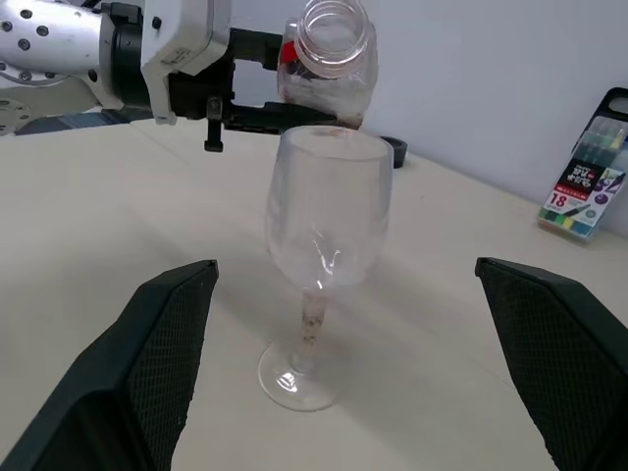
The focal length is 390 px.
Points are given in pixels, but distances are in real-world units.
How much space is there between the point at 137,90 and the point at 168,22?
6.7 centimetres

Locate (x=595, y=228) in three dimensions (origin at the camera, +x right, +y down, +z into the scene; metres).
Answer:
(0.362, -0.009, 0.487)

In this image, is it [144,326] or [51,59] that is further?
[51,59]

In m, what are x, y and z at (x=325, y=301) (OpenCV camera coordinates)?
(0.009, 0.041, 0.238)

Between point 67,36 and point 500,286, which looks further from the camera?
point 67,36

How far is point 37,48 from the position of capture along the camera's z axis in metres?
0.22

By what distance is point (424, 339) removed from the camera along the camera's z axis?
32.0 centimetres

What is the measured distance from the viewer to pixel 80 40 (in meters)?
0.22

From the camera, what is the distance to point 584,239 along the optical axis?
497 millimetres

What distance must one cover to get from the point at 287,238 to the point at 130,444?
15.0cm

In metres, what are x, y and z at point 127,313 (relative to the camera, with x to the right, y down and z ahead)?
(-0.033, 0.014, 0.069)

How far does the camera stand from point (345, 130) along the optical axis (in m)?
0.20

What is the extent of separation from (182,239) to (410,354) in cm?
24.6

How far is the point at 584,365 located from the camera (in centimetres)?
6.4

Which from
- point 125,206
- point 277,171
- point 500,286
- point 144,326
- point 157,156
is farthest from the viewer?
point 157,156

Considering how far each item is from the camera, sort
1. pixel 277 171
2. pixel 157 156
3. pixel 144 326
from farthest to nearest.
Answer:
pixel 157 156
pixel 277 171
pixel 144 326

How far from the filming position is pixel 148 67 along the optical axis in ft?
0.67

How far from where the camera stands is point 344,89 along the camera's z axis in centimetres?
22.4

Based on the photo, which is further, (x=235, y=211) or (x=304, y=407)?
(x=235, y=211)

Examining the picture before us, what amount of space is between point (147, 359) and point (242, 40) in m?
0.21

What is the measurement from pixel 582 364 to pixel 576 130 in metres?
0.62

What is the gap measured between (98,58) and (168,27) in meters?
0.07

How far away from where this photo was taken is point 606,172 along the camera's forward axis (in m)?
0.49
